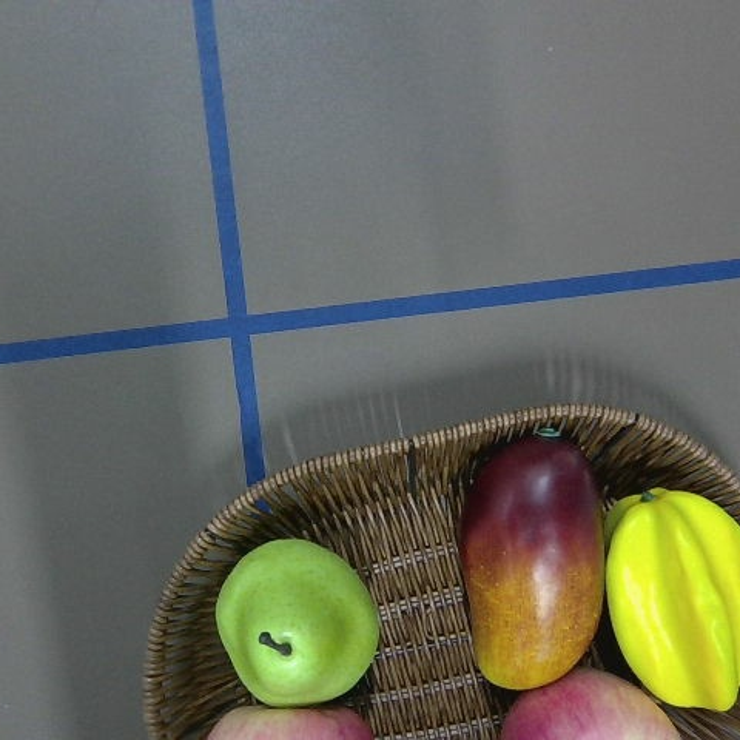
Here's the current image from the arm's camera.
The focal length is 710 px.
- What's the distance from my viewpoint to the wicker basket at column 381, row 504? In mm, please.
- 359 mm
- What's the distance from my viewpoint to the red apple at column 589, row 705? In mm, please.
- 304 mm
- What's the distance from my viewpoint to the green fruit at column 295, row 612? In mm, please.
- 299 mm
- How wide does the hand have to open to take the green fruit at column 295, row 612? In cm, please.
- 6.8 cm
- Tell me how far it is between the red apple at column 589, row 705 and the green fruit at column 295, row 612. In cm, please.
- 13.2 cm
